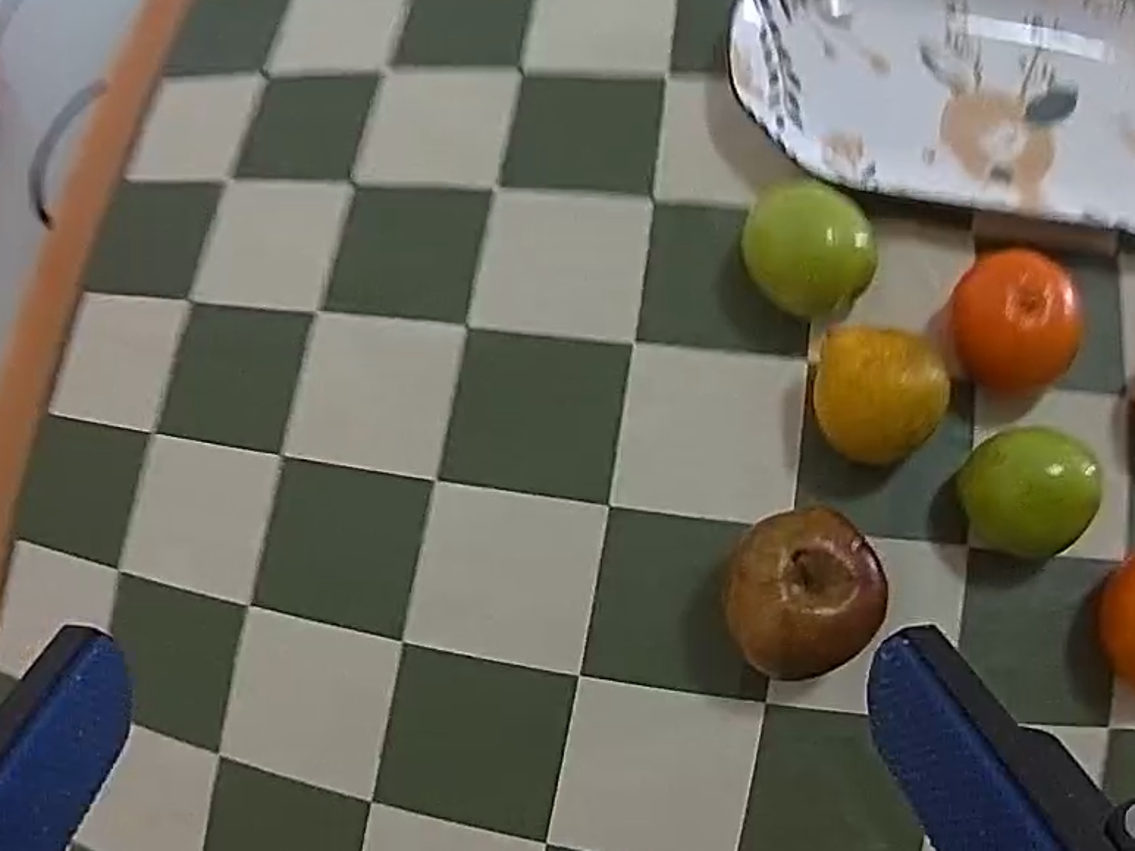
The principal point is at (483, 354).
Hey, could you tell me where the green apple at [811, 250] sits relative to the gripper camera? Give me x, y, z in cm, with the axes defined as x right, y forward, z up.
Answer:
[13.2, 35.9, 5.0]
